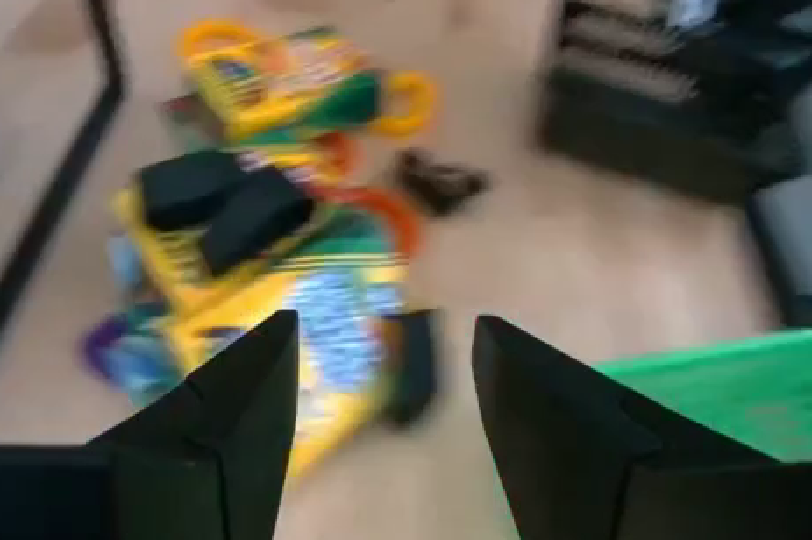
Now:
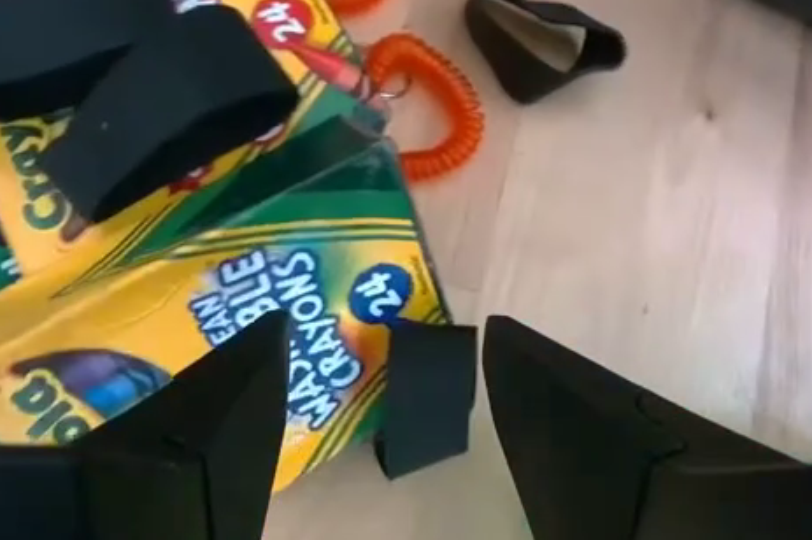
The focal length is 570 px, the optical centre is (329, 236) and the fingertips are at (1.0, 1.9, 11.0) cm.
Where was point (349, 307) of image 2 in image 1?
[368, 309]
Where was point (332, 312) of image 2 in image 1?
[358, 313]
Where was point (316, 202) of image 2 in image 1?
[342, 246]
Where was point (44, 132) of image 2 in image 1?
[179, 238]
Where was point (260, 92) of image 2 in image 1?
[306, 198]
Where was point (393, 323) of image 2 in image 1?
[402, 317]
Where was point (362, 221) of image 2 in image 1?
[367, 256]
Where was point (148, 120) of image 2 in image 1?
[251, 214]
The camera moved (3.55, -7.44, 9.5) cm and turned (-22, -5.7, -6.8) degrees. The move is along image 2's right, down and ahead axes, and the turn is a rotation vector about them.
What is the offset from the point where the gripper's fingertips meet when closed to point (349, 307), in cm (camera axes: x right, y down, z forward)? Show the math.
Match in image 1: (368, 309)
Lens distortion: small
Without the rotation = (368, 309) rotated by (22, 5.7, 6.8) degrees = (432, 94)
Parallax in y = 94 - 307 = -213 px
Pixels from centre = 94 - 236 = -142 px
Depth = (focal length * move down - pixels from centre * move ahead) / parallax = (570 * (-7.44) - (-142) * 9.5) / (-213) = (-4240.8 - (-1349)) / (-213) = -2891.8 / (-213) = 13.6 cm
Right of the camera = (x - centre x) * depth / focal length = (349 - 329) * 13.6 / 570 = 0.5 cm
Down from the camera = (y - centre y) * depth / focal length = (307 - 236) * 13.6 / 570 = 1.7 cm
Offset = (right, down, depth) - fingertips = (0.5, 1.7, 13.6) - (1.0, 1.9, 11.0) = (-0.5, -0.2, 2.6) cm
Would the fingertips close on that exact spot? no
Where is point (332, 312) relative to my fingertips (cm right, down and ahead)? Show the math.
Match in image 1: (358, 313)
Lens distortion: small
Without the rotation = (358, 313) rotated by (22, 5.7, 6.8) degrees = (421, 97)
Parallax in y = 97 - 312 = -215 px
Pixels from centre = 97 - 236 = -139 px
Depth = (focal length * move down - pixels from centre * move ahead) / parallax = (570 * (-7.44) - (-139) * 9.5) / (-215) = (-4240.8 - (-1320.5)) / (-215) = -2920.3 / (-215) = 13.6 cm
Right of the camera = (x - centre x) * depth / focal length = (332 - 329) * 13.6 / 570 = 0.1 cm
Down from the camera = (y - centre y) * depth / focal length = (312 - 236) * 13.6 / 570 = 1.8 cm
Offset = (right, down, depth) - fingertips = (0.1, 1.8, 13.6) - (1.0, 1.9, 11.0) = (-0.9, -0.1, 2.6) cm
Would the fingertips close on that exact spot? no
